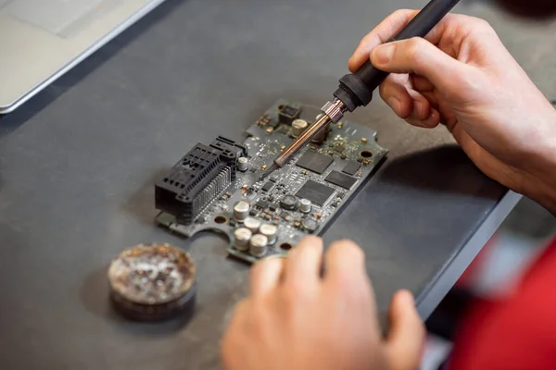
The z-distance from the camera to the black connector block is 64.6 centimeters.
Looking through the camera, the microchip at pixel (315, 192) is about 66.3 centimeters away.
Out of point (280, 191) and point (140, 44), the one further from the camera is point (140, 44).
The picture puts the electronic component at pixel (283, 189) at a depth of 66.5 centimeters.
From the lens, point (229, 175) is about 66.5 centimeters away.
Taking depth into account, the microchip at pixel (315, 192) and the black connector block at pixel (198, 178) are 7.0 centimeters apart.
